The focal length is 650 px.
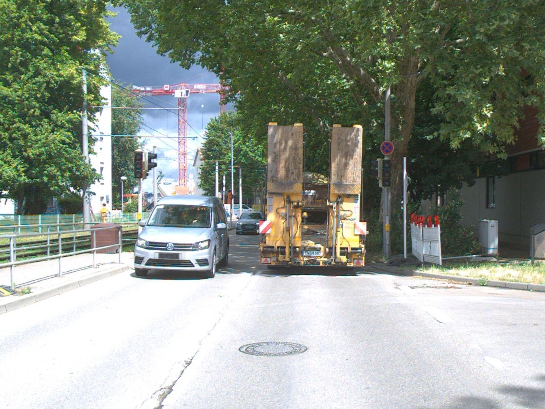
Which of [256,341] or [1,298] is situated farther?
[1,298]

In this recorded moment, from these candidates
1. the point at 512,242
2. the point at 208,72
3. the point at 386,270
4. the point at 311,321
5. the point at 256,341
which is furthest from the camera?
the point at 208,72

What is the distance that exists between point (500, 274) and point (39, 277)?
9606 millimetres

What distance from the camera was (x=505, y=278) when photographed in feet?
44.1

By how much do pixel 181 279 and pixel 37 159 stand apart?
2767cm

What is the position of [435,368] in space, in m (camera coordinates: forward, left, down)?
(6.30, -1.62, 1.54)

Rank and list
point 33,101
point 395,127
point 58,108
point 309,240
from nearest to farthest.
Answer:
point 309,240 < point 395,127 < point 33,101 < point 58,108

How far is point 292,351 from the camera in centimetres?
698

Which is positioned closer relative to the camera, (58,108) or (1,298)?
(1,298)

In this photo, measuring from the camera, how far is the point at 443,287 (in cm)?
1269

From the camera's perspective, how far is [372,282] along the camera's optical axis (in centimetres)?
1369

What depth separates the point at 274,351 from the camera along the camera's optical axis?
708cm

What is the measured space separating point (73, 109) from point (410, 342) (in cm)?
3788

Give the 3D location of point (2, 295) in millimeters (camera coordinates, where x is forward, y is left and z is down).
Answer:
(10337, 4176, 1348)

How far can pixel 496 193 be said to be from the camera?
31631 millimetres

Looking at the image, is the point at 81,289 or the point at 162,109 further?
the point at 162,109

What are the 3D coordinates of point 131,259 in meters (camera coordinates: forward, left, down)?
(18.55, 3.95, 1.48)

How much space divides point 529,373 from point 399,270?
10.6 meters

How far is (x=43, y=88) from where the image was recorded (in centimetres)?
3825

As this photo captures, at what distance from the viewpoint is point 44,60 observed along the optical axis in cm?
3811

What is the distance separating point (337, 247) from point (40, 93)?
93.4 feet

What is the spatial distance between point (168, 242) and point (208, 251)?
0.89 m

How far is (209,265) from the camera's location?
14721 mm
